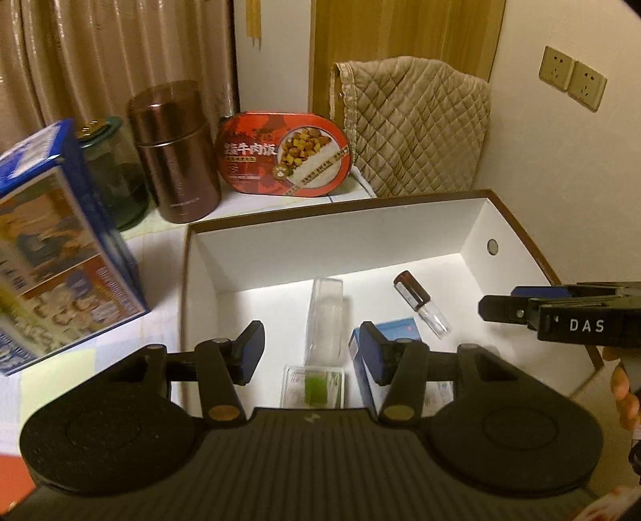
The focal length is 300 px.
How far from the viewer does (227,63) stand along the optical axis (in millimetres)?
1017

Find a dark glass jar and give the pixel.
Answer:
(116,176)

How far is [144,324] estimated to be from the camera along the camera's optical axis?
313 millimetres

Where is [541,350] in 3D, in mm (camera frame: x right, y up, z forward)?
(255, -107, 249)

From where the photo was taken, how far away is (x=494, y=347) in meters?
0.302

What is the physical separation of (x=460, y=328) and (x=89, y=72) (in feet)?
4.776

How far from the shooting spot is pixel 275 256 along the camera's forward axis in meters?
0.313

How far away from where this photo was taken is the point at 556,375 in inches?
8.69

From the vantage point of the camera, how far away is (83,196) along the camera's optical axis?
20.0cm

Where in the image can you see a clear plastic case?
[325, 321]

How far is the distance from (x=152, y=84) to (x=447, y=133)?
1.122 metres

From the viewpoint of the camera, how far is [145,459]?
41mm

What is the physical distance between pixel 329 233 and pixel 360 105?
293 mm

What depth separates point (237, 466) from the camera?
44mm

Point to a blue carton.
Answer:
(395,333)

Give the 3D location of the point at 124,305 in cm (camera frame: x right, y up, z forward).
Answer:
(-21.4, -5.7, 29.0)

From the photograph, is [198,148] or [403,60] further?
[403,60]

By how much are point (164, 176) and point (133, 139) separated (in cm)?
7.2

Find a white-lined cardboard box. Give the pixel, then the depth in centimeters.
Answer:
(477, 225), 34.6 centimeters

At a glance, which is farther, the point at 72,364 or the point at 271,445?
the point at 72,364

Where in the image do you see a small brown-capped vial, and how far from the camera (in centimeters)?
(421, 307), 33.2 centimeters

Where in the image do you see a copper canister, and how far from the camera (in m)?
(176,152), 0.353 m

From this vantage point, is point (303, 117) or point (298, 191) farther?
point (298, 191)
